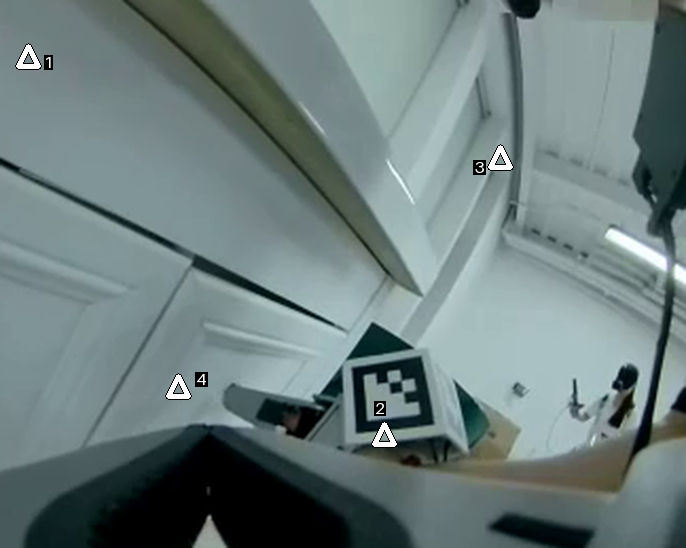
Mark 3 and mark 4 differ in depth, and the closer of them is mark 4.
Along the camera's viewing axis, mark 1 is 68 mm out.
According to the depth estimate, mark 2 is 203 mm from the camera.
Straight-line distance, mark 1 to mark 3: 3409 mm.
